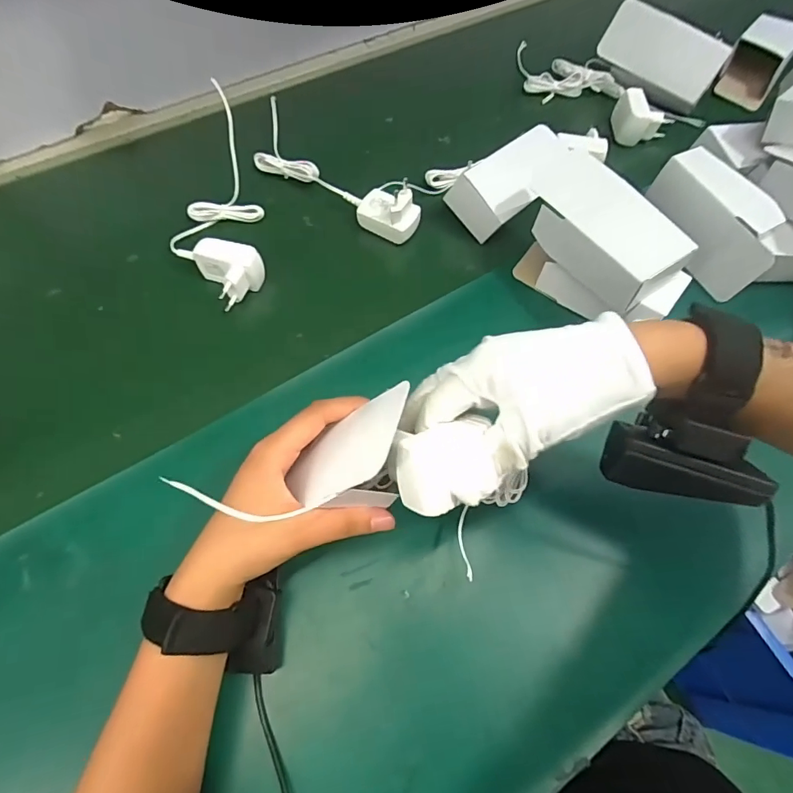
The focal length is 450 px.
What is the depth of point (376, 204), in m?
0.47
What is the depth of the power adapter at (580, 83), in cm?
59.3
